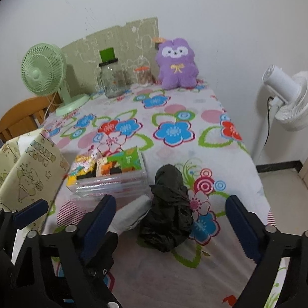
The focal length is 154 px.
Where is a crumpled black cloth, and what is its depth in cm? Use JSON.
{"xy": [169, 216], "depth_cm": 14.5}
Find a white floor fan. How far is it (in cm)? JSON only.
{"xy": [293, 97], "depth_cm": 41.6}
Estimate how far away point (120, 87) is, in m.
0.495
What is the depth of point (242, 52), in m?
0.494
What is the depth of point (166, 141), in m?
0.281
